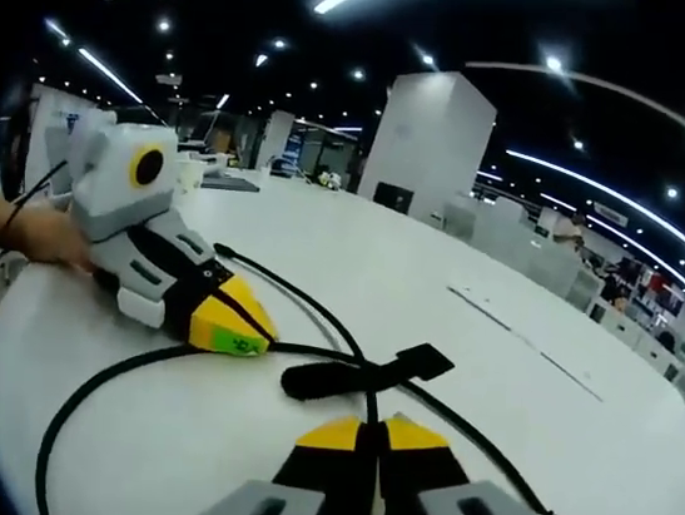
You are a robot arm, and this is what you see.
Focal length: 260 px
<question>If you measured from the camera, would pixel column 456, row 303 or pixel column 425, row 196 be closer? Tell me briefly.</question>
<answer>Closer: pixel column 456, row 303</answer>
<question>I wonder if pixel column 572, row 434 is further away from the camera than pixel column 416, row 261. Answer yes or no.</question>
<answer>no</answer>
<question>Less than 30 centimetres between the lens and pixel column 229, row 198? Answer yes or no.</question>
<answer>no</answer>
<question>Which is the far one, pixel column 329, row 337 or pixel column 461, row 407? Tell me briefly.</question>
<answer>Pixel column 329, row 337 is further.</answer>
<question>Estimate how far pixel column 229, row 198 lies from pixel column 461, row 407 in the physical scene. Tell me briefly.</question>
<answer>I'd say 64.2 centimetres.</answer>
<question>How long would a straight line from pixel column 425, row 196 to pixel column 456, row 303 be? Tell me briefly.</question>
<answer>Around 277.3 centimetres, point to point.</answer>
